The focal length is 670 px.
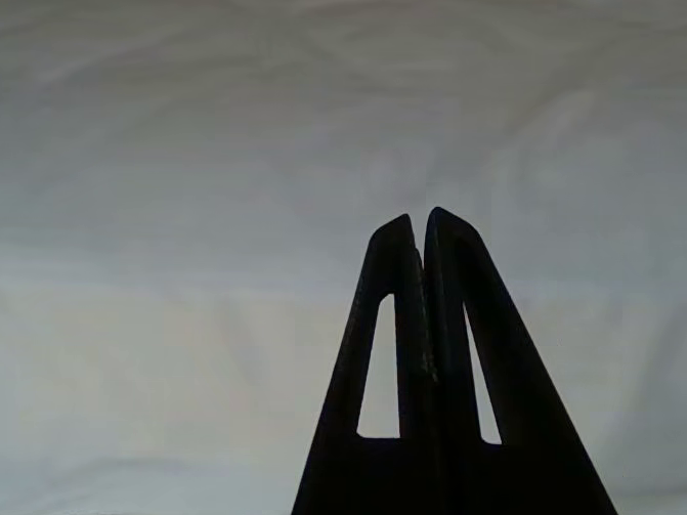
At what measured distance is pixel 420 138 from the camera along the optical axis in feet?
1.381

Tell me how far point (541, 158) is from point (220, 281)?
0.673 feet

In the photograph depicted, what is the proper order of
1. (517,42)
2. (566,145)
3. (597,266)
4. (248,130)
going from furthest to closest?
1. (517,42)
2. (248,130)
3. (566,145)
4. (597,266)

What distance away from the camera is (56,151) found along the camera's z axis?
1.436ft

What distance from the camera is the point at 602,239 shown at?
37.3 cm

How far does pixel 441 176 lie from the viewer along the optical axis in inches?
15.70

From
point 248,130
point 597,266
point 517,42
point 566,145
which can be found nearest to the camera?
point 597,266

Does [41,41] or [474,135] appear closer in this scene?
[474,135]

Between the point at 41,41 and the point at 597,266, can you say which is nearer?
the point at 597,266

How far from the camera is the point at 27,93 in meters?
0.484

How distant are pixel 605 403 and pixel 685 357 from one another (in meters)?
0.054

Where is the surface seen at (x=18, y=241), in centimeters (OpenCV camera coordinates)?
(-19.6, -1.0, 40.6)

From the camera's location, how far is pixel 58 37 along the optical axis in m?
0.546

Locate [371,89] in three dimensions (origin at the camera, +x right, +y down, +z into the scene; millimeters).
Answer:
(19, -117, 466)

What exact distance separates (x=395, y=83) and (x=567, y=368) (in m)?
0.226

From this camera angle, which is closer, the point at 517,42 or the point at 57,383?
the point at 57,383

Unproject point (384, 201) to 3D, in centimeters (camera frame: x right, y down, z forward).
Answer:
(2.4, -3.3, 39.2)

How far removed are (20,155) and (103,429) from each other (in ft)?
0.664

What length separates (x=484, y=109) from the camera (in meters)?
0.439

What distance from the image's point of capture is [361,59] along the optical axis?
49.9cm

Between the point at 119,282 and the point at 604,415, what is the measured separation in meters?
0.307

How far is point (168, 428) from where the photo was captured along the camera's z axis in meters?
0.478

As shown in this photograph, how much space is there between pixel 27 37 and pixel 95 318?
0.895 feet
